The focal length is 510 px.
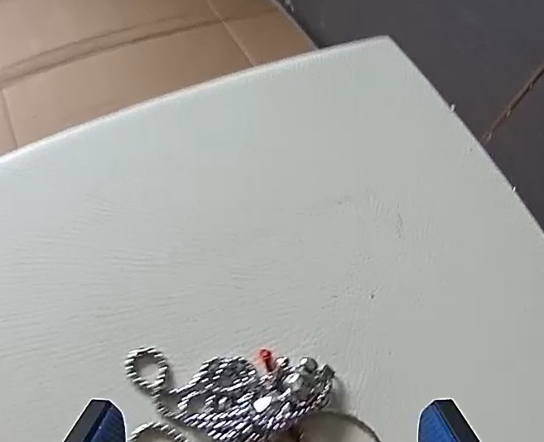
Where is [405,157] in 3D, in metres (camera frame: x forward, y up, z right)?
(0.242, 0.031, 0.065)

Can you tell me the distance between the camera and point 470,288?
214mm

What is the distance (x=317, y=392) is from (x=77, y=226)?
0.374 feet

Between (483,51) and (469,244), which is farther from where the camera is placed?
(483,51)

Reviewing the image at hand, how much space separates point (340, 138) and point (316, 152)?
1.6 centimetres

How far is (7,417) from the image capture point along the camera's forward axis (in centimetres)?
15.4

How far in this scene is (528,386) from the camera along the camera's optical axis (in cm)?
19.6

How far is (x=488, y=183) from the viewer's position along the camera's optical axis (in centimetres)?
24.5

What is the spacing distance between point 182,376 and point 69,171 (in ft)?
0.33

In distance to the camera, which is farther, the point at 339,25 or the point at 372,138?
the point at 339,25

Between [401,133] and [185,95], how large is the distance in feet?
0.35

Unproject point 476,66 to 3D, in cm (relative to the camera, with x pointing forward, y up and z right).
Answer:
(64.1, 21.7, 27.9)

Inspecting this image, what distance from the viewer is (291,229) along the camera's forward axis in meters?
0.21

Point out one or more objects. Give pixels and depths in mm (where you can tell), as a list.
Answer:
- pale counter [16, 325]: 171 mm
- twisted silver-and-black rope chain [206, 426]

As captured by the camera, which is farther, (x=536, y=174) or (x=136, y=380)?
(x=536, y=174)

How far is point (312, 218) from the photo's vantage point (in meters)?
0.22

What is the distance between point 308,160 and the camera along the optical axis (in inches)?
9.07

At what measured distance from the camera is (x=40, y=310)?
0.18 m
